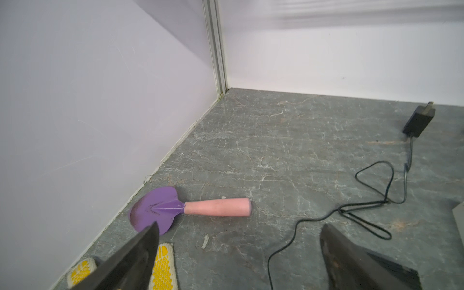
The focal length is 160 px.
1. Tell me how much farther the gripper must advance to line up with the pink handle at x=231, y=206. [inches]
Estimated 4.7 inches.
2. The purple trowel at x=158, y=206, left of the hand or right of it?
Left.
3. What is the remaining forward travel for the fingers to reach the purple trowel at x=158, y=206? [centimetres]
I'd say 12.7 centimetres.
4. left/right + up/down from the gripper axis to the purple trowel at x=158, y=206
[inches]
Go 4.6 inches to the left and 4.4 inches down.
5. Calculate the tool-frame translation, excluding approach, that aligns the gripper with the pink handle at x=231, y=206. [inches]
The in-plane displacement from the gripper axis to the pink handle at x=231, y=206 amounts to 0.1 inches to the left and 4.1 inches down.
